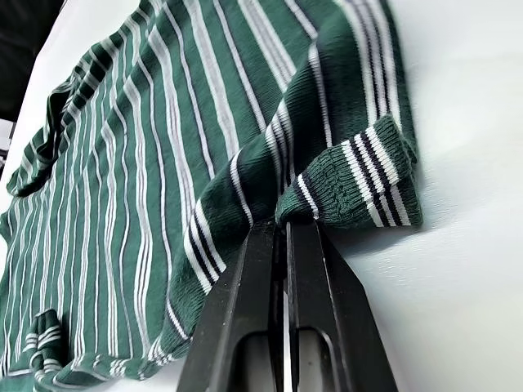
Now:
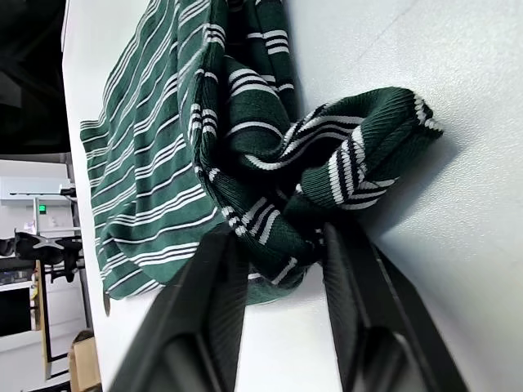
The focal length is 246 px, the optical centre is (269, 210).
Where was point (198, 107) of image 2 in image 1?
moved
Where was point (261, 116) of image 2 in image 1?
moved
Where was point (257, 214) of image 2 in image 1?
moved
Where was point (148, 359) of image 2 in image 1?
on the gripper
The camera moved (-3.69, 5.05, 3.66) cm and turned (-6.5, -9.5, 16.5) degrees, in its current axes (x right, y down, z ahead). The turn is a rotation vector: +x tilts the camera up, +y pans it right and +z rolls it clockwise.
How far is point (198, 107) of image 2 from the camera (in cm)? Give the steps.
Same point in image 1: it moved, so can't triangulate
Estimated depth ≈ 9.0 cm
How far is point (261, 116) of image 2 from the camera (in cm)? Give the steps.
Same point in image 1: it moved, so can't triangulate
Estimated depth ≈ 9.1 cm
